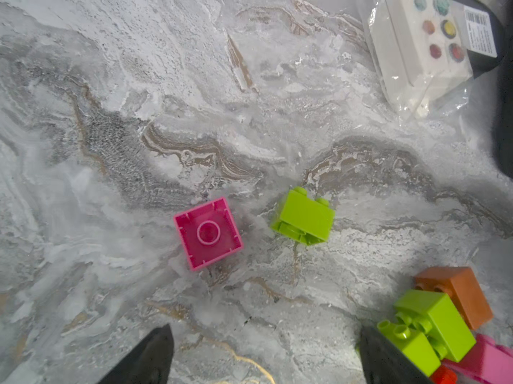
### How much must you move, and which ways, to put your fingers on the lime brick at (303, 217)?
2.2cm to the right / 1.6cm up / 6.4cm forward

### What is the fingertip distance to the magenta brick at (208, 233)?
approximately 7.0cm

